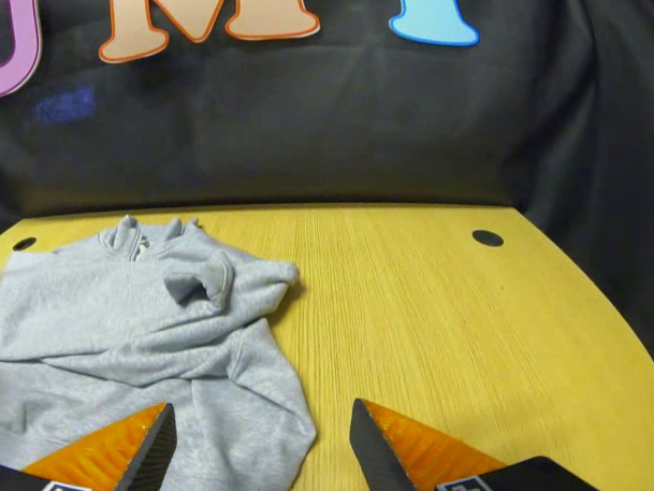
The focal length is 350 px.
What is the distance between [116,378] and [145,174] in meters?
0.46

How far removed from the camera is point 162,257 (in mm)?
416

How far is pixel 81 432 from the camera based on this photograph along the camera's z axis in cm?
17.0

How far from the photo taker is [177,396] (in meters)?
0.23

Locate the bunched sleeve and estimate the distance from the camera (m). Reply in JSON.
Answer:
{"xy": [203, 279], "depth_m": 0.273}

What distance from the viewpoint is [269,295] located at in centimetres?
32.1

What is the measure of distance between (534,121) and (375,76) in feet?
1.13

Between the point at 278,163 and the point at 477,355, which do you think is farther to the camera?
the point at 278,163

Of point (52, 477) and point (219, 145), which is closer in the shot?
point (52, 477)

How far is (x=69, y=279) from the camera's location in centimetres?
32.6

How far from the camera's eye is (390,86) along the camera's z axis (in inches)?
20.82

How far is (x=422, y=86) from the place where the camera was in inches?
20.92

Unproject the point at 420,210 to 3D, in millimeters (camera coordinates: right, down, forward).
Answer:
(173, -74, 618)

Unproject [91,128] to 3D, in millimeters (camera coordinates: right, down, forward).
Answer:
(-412, -255, 489)

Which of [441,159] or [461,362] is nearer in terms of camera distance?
[461,362]

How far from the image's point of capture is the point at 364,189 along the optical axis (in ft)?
2.03

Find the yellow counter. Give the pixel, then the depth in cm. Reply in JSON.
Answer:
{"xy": [455, 322], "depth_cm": 34.8}

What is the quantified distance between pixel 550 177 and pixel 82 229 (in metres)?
0.97

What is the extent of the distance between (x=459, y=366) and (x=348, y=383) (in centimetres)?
10.8
